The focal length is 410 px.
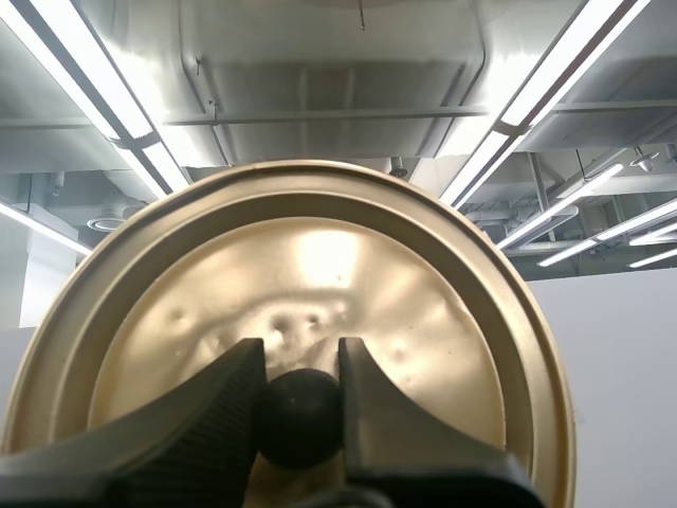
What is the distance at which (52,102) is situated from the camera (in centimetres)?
168.5

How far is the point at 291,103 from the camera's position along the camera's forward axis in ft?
5.335

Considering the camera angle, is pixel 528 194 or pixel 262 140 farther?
pixel 528 194

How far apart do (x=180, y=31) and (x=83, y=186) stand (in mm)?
1969

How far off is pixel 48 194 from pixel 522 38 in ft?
9.457

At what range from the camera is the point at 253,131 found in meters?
1.754

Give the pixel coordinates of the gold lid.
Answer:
(307, 307)

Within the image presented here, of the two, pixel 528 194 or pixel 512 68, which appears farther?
pixel 528 194

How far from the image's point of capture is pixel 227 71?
1471 millimetres

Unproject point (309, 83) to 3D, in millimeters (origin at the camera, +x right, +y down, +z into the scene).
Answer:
(-138, -639, 1543)

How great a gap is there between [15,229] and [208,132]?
1.582 meters

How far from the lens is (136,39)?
135.6 cm

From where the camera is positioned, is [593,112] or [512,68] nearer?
[512,68]

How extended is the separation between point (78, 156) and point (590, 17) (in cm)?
217.7

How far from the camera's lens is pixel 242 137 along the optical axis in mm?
1778

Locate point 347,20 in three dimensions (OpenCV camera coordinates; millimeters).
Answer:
(5, -761, 1337)

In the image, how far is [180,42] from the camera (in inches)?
53.85

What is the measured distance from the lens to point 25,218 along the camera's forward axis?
242.8 centimetres
